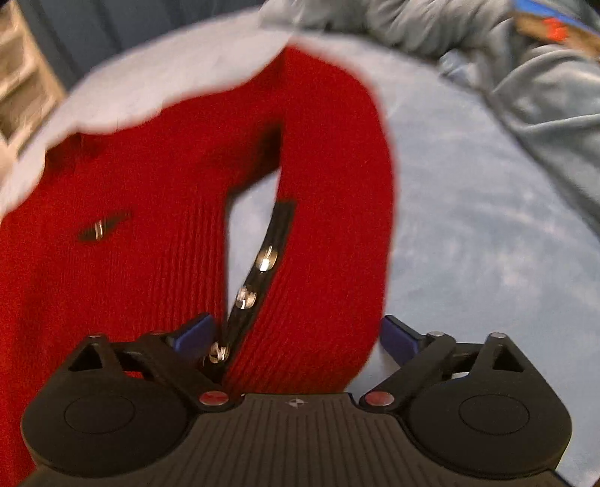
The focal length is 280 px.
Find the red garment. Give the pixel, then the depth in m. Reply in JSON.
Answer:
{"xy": [112, 243], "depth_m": 0.218}

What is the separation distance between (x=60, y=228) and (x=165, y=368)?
29.6 centimetres

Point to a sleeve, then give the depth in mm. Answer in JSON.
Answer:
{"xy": [330, 209], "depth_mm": 179}

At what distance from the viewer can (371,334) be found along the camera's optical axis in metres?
0.143

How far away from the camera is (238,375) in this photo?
5.22 inches

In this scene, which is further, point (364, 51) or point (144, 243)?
point (364, 51)

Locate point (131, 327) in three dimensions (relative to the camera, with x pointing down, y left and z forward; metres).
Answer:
(0.049, 0.108, 0.155)

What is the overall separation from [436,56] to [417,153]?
0.928 ft

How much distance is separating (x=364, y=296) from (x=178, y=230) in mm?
151

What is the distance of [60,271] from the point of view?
0.679ft

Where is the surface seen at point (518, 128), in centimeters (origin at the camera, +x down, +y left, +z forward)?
(-14.3, -25.6, 22.8)

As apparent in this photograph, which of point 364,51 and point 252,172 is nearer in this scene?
point 252,172

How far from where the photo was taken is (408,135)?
0.847 feet

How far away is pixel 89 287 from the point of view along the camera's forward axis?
0.642ft

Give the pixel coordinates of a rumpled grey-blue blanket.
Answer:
(525,74)

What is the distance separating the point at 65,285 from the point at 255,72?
407mm

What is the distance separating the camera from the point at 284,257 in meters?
0.167

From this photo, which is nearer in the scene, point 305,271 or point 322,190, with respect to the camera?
point 305,271

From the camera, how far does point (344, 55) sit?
0.401 m

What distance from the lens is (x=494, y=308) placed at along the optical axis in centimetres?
15.8
